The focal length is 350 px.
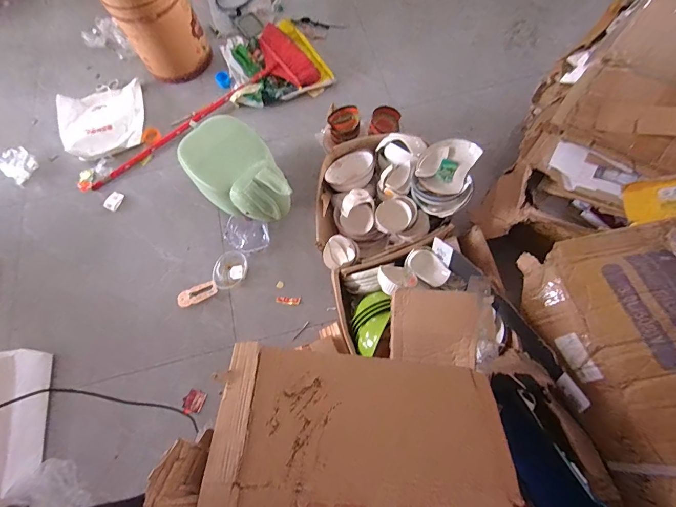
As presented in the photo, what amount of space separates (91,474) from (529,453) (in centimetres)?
125.0

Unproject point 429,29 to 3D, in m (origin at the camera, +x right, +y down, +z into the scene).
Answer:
(0.446, -1.092, 1.695)

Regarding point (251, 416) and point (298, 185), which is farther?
point (298, 185)

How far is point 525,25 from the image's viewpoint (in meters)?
1.665

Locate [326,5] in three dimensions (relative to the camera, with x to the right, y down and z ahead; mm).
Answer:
(-61, -1317, 1845)

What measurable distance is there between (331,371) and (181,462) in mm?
266

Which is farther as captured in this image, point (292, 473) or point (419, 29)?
point (419, 29)

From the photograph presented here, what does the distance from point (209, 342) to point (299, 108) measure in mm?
1043

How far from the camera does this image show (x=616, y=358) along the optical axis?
0.686m

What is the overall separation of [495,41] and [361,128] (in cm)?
83.7

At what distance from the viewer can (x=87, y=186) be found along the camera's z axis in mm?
1486

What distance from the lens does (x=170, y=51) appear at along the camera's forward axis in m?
1.544

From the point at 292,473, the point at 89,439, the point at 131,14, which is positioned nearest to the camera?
the point at 292,473

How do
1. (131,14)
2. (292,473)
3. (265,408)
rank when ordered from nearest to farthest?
(292,473) → (265,408) → (131,14)

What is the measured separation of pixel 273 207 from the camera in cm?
110.1

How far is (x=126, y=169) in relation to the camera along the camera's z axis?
1.499 metres

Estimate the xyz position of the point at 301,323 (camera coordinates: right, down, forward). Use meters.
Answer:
(-0.126, 0.243, 1.201)

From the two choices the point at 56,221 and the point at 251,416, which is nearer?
the point at 251,416

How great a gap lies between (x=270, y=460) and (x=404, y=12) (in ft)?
6.728

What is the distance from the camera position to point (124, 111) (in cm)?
156.3

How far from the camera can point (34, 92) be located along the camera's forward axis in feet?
6.293

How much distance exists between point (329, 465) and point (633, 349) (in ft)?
2.033

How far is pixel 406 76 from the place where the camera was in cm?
157.6
